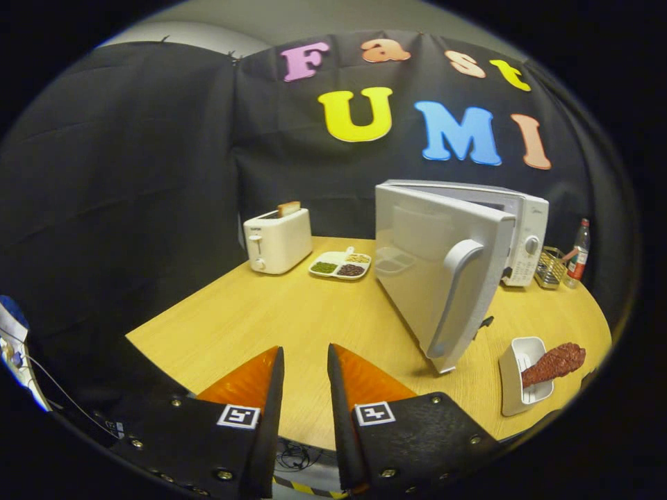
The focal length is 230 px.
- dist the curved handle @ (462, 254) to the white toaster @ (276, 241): 44 centimetres
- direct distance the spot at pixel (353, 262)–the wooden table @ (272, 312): 28 centimetres
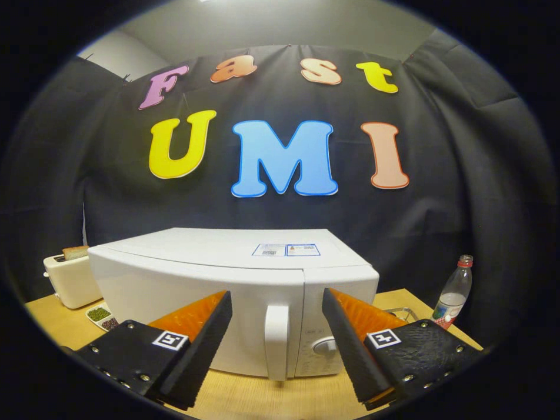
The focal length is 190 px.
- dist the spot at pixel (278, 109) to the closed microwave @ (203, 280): 66 centimetres
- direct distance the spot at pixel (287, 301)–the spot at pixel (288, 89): 78 centimetres
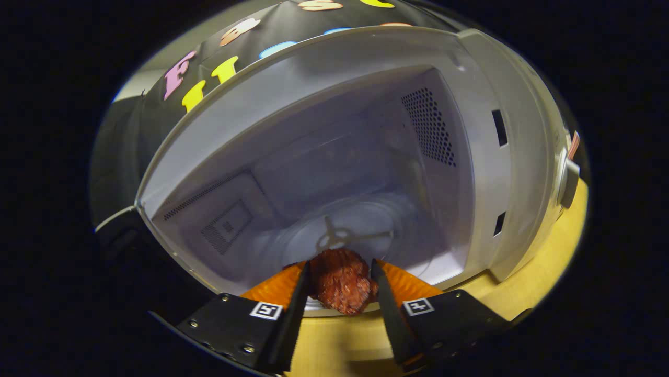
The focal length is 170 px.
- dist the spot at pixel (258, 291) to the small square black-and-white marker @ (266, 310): 3 centimetres
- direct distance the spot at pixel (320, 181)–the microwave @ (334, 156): 6 centimetres
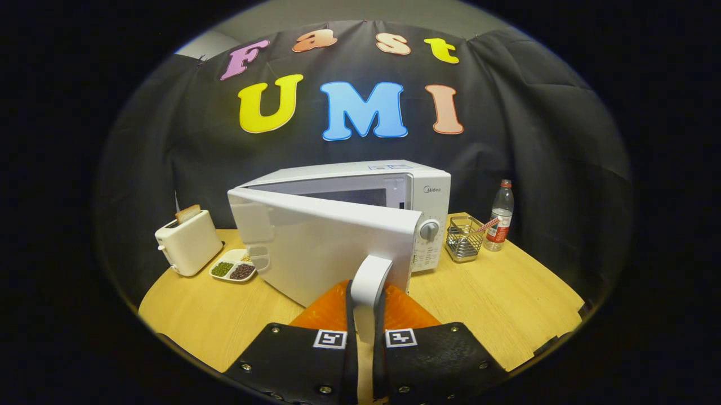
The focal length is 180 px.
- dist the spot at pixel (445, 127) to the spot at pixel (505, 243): 56 centimetres
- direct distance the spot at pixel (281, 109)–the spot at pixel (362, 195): 61 centimetres
